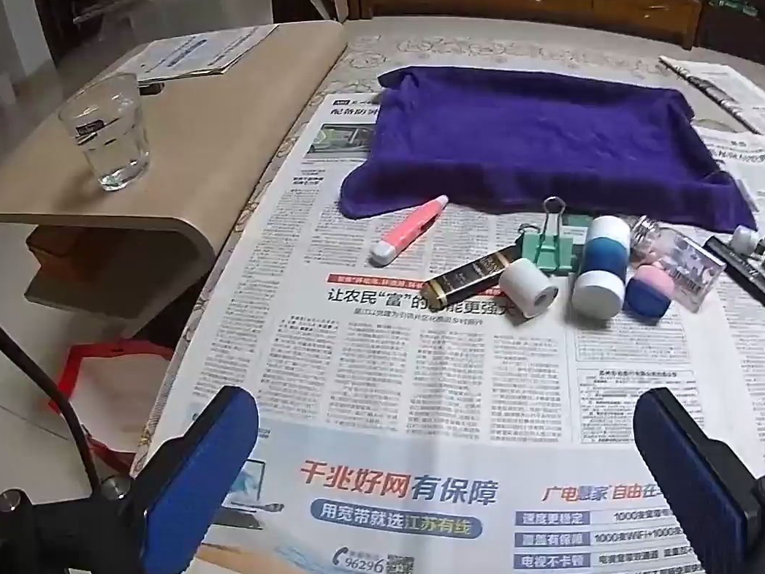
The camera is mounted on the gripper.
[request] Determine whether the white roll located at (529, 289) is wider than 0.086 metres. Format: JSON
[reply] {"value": false}
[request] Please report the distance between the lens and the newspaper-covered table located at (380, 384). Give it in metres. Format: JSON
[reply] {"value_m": 0.271}
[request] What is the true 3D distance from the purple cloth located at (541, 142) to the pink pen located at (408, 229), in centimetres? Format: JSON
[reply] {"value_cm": 19.1}
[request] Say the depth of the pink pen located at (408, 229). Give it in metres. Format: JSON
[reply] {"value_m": 0.348}
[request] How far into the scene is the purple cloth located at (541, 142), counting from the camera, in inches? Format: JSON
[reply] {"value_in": 17.7}
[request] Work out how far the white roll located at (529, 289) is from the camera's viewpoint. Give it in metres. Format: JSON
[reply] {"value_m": 0.292}
